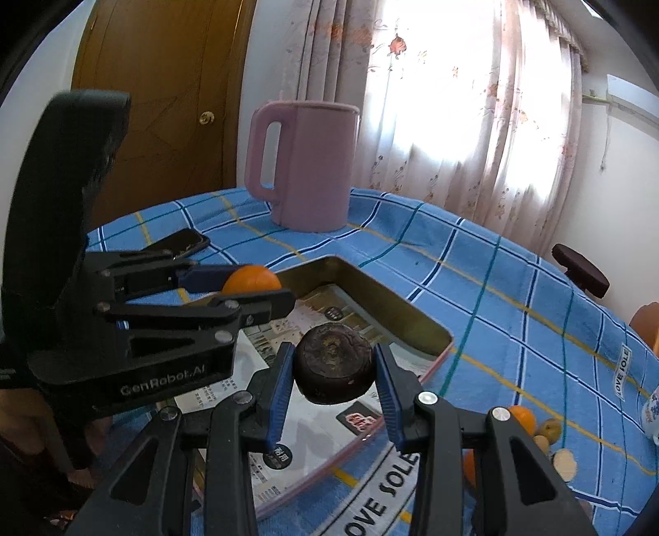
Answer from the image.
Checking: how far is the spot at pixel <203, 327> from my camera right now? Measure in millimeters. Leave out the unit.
94
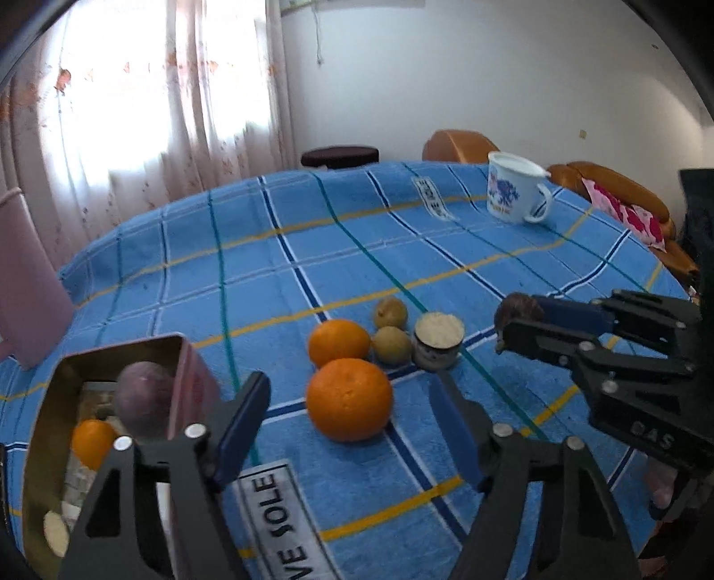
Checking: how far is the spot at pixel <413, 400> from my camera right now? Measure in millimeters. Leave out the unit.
156
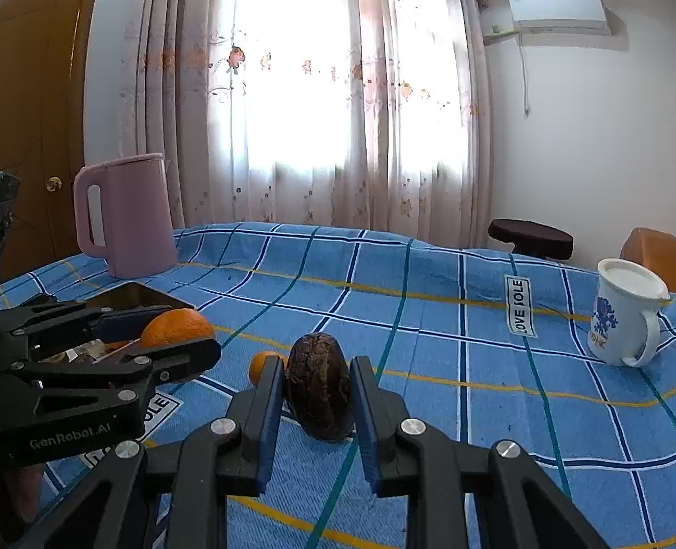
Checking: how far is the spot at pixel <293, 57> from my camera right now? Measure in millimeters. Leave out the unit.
1126
